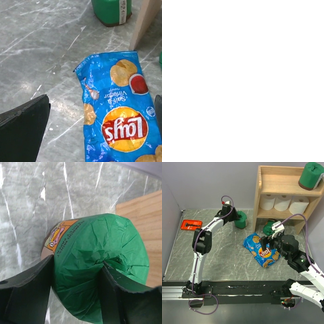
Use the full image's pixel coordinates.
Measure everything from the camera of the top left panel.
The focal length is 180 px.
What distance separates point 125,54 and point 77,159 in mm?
280

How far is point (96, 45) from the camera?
0.519 metres

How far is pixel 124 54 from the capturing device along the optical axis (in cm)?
47.6

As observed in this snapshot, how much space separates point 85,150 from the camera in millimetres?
398

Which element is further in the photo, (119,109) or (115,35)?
(115,35)

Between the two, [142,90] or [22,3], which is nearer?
[142,90]

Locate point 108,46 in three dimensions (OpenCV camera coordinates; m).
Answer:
(0.079, -0.099, 0.515)

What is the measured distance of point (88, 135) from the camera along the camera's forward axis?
406 millimetres

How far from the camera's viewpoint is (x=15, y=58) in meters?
0.524

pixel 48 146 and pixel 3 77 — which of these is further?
pixel 3 77

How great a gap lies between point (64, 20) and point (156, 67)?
307mm

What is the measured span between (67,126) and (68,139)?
0.031 m

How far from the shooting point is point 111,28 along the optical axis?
538mm

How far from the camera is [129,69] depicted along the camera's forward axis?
445 mm

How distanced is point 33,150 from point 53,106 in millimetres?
338

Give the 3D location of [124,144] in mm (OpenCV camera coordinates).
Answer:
(91, 134, 379)

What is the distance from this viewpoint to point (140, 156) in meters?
0.359
